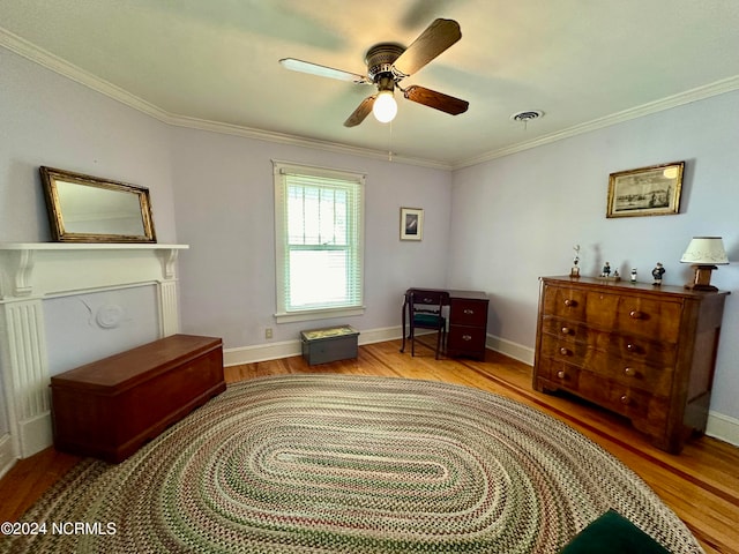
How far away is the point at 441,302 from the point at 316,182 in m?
1.95

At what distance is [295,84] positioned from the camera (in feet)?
6.71

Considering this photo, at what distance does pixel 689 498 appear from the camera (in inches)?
59.6

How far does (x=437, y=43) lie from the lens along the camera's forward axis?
126 centimetres

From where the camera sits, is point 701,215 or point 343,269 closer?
point 701,215

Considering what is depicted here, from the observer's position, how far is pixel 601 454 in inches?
71.3

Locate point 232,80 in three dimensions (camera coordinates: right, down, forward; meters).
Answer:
(-0.94, -1.35, 1.99)

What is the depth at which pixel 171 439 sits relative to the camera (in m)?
1.88

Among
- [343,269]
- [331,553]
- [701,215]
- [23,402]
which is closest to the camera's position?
[331,553]

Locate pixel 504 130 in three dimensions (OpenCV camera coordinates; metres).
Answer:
(1.32, -1.43, 2.85)

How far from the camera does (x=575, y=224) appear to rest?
2.79 meters

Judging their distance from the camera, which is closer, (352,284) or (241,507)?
(241,507)

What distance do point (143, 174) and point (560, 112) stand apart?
3488 millimetres

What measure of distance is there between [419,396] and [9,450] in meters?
2.60

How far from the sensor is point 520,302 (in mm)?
3326

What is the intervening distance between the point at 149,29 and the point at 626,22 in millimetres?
2415

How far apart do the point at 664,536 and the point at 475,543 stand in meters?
0.86

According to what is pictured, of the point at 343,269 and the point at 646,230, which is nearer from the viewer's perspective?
the point at 646,230

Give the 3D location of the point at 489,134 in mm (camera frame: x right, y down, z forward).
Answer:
(1209, -1443, 2936)

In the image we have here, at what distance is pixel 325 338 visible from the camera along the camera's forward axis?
312cm

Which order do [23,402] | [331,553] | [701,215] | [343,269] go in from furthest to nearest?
[343,269]
[701,215]
[23,402]
[331,553]

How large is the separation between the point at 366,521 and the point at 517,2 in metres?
2.49

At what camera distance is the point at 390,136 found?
3025 millimetres
